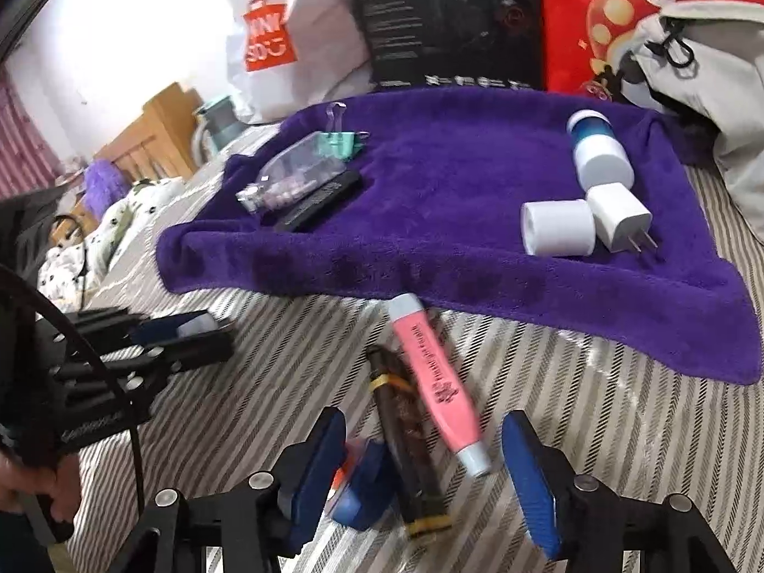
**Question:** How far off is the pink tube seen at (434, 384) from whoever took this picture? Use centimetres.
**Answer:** The pink tube seen at (434, 384) is at a depth of 13.2 centimetres.

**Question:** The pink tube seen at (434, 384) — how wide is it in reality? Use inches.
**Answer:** The breadth of the pink tube seen at (434, 384) is about 0.6 inches.

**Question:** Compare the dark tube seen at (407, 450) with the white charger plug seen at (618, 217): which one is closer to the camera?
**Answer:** Comparing how far the dark tube seen at (407, 450) and the white charger plug seen at (618, 217) are from the camera, the nearer is the dark tube.

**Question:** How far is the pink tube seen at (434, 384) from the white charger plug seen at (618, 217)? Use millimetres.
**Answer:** The distance of the pink tube seen at (434, 384) from the white charger plug seen at (618, 217) is about 120 millimetres.

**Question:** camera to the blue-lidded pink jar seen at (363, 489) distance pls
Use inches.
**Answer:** The camera sees the blue-lidded pink jar seen at (363, 489) at a depth of 4.2 inches.

